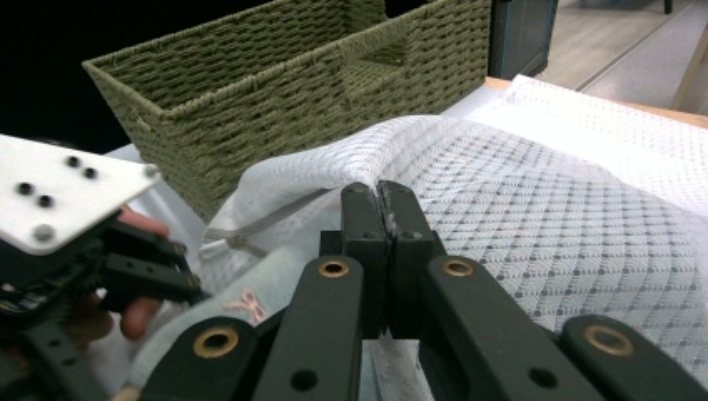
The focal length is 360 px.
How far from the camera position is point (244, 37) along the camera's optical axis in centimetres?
47.9

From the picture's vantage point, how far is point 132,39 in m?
0.591

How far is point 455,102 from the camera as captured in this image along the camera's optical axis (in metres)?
0.420

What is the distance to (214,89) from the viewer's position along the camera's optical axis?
48.0 cm

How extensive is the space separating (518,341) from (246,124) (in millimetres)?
247

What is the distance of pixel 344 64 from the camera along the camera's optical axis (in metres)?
0.301

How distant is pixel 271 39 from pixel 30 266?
443 mm

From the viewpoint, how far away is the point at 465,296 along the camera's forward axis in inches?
2.58

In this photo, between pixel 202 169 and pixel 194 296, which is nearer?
pixel 194 296

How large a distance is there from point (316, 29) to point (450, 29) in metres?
0.244

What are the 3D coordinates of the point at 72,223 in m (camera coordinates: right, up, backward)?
(-0.103, -0.008, -0.132)

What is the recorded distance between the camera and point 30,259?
0.140 meters

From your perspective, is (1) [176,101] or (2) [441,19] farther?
(1) [176,101]

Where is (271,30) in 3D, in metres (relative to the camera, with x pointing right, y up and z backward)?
(-0.112, 0.236, -0.500)

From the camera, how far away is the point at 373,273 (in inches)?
3.30

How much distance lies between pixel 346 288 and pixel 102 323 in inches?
8.13

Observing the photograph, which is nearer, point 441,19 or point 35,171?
point 35,171

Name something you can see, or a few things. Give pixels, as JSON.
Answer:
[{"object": "mesh bag", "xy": [501, 208]}]
